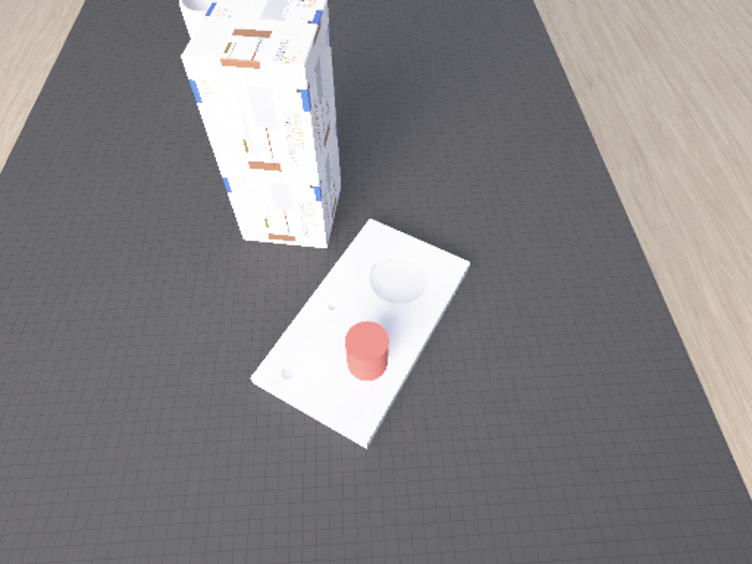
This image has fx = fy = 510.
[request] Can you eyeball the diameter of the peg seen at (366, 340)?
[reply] roughly 3.1 cm
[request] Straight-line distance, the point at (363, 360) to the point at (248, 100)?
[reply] roughly 18.7 cm
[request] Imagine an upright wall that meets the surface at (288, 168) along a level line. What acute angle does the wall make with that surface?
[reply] roughly 0°
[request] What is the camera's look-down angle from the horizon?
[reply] roughly 56°
